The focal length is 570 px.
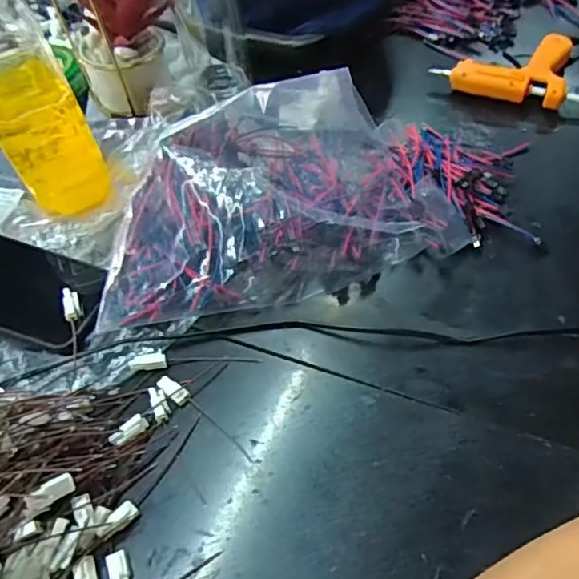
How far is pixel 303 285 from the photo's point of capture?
46.1 centimetres

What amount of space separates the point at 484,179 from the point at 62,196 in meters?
0.382

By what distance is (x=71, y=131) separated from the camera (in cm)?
51.7

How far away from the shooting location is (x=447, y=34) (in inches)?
27.00

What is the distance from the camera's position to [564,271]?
0.444m

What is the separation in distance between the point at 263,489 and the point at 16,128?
348mm

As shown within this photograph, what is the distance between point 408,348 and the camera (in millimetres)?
420

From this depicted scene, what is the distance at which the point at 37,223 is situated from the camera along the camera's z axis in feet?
1.773

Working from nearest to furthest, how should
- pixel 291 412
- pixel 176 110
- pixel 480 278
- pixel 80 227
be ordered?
pixel 291 412 → pixel 480 278 → pixel 80 227 → pixel 176 110

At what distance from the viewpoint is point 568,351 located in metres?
0.399

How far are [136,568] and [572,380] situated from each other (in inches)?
12.36

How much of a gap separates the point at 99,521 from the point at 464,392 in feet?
0.824

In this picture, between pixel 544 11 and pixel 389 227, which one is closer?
pixel 389 227

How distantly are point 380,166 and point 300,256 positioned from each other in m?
0.117

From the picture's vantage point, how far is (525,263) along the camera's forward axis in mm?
454

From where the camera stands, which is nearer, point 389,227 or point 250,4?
point 389,227

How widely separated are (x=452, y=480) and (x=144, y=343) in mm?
249

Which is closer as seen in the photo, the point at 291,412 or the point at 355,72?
the point at 291,412

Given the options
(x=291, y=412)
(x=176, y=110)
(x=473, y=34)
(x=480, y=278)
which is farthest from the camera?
(x=473, y=34)

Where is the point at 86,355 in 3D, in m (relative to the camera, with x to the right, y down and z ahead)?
(-0.149, 0.051, 0.442)

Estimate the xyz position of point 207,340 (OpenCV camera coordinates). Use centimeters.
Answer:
(-6.1, 4.0, 44.7)

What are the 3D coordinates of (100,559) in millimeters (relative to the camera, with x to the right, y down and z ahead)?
(-112, 163, 350)

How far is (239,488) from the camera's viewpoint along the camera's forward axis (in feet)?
1.222
